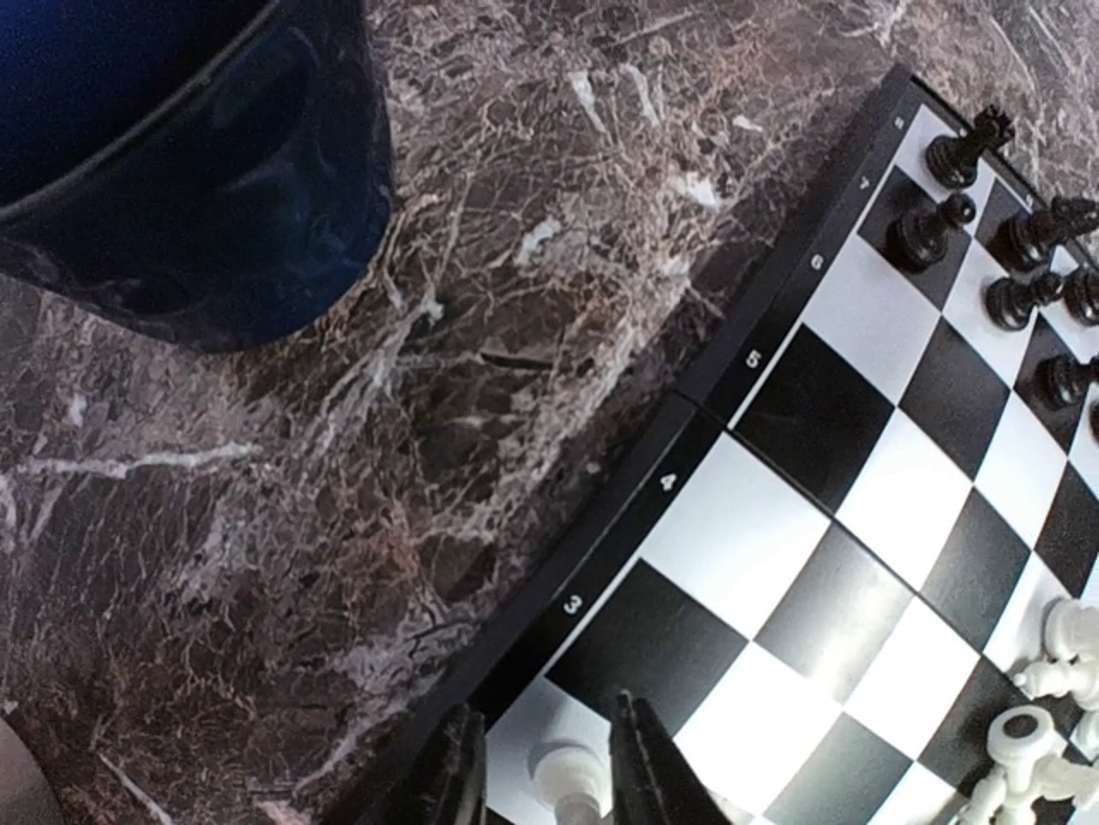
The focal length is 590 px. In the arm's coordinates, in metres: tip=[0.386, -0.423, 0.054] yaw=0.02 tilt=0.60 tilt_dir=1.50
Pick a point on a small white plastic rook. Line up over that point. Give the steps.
Small white plastic rook: at (570, 777)
Where the gripper would land: (543, 697)
Gap right in the image ≈ 0.005 m
Gap up in the image ≈ -0.017 m
Image right, in the arm's axes = (cos(yaw), sin(yaw)) = (cos(0.02), sin(0.02)) = (1.000, 0.020)
Image up, in the arm's axes = (-sin(yaw), cos(yaw)) = (-0.020, 1.000)
Move = gap right * image right + gap up * image up = 0.005 * (1.000, 0.020) + (-0.017) * (-0.020, 1.000) = (0.005, -0.017) m
Target = tip + move = (0.386, -0.423) + (0.005, -0.017) = (0.391, -0.440) m
Distance to move = sqrt(0.005^2 + (-0.017)^2) = 0.018 m
Lined up to begin with (within 0.02 m)? 0.018 < 0.02, so yes
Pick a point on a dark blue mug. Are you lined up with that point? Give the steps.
Dark blue mug: at (196, 153)
Where the gripper would land: (543, 697)
Gap right in the image ≈ -0.046 m
Gap up in the image ≈ 0.082 m
Image right, in the arm's axes = (cos(yaw), sin(yaw)) = (cos(0.02), sin(0.02)) = (1.000, 0.020)
Image up, in the arm's axes = (-sin(yaw), cos(yaw)) = (-0.020, 1.000)
Move = gap right * image right + gap up * image up = -0.046 * (1.000, 0.020) + 0.082 * (-0.020, 1.000) = (-0.048, 0.081) m
Target = tip + move = (0.386, -0.423) + (-0.048, 0.081) = (0.338, -0.342) m
Distance to move = sqrt((-0.048)^2 + 0.081^2) = 0.094 m
Lined up (within 0.02 m)? 0.094 >= 0.02, so no
